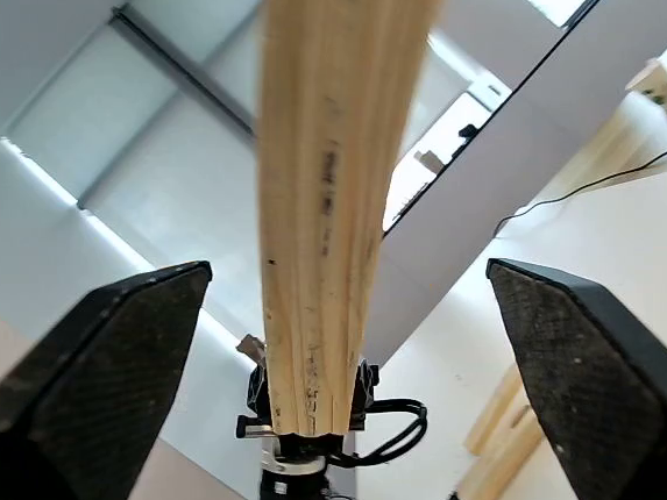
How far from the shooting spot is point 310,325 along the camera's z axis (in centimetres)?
12.2

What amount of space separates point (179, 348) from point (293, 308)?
0.133 feet

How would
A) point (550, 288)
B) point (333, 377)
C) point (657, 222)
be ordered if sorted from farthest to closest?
point (657, 222), point (333, 377), point (550, 288)

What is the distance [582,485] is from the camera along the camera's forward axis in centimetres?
6.2

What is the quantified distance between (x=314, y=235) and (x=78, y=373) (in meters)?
0.060

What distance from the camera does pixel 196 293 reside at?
0.091 m

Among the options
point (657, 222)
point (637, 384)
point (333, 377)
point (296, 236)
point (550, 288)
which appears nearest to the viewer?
point (637, 384)

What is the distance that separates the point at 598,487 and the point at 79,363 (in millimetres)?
90

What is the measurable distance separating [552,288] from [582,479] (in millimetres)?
35

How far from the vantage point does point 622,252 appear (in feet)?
1.502

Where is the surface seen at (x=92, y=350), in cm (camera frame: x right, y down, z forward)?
(-4.1, 1.7, 6.2)

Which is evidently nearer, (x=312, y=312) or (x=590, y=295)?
(x=590, y=295)

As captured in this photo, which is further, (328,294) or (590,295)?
(328,294)

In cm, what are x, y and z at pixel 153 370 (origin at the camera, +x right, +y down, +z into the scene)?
(-3.8, 2.5, 7.6)

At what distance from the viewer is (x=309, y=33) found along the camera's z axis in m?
0.083

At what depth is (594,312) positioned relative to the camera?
0.202 ft

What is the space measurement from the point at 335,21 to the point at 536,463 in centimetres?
41.5

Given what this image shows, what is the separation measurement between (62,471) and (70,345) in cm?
1.9

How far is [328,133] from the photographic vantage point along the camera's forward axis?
87mm

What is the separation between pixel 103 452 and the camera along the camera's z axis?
0.063 meters

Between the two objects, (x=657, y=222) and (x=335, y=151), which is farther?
(x=657, y=222)

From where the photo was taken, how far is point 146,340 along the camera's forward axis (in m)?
0.073

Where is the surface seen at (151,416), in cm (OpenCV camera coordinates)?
(-3.8, 3.5, 7.4)
